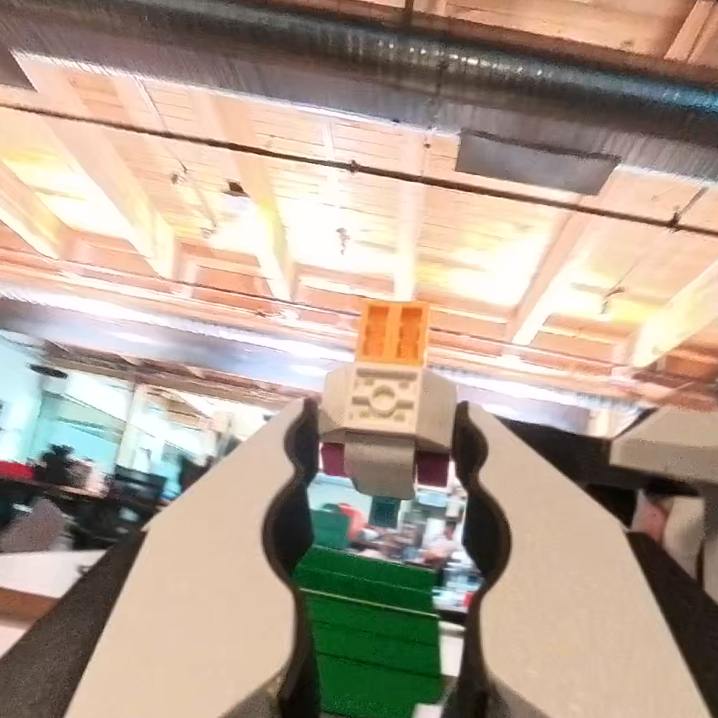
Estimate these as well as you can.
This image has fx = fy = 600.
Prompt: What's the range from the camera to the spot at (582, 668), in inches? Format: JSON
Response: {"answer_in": 2.6}

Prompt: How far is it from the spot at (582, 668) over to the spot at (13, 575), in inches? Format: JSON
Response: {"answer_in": 33.2}

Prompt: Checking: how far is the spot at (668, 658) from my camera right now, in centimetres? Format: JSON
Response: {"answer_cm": 6.6}

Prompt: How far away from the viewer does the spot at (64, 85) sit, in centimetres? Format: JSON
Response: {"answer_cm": 456.2}

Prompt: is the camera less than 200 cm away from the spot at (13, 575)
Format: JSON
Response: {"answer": true}

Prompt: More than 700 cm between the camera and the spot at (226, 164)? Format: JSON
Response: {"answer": false}

